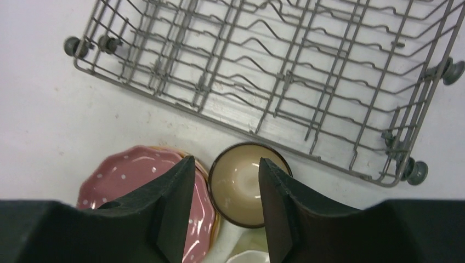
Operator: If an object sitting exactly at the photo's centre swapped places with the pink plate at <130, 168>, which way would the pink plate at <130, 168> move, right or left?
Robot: Right
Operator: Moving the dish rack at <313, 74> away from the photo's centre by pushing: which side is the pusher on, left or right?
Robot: Left
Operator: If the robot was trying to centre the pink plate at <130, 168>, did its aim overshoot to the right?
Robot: Yes
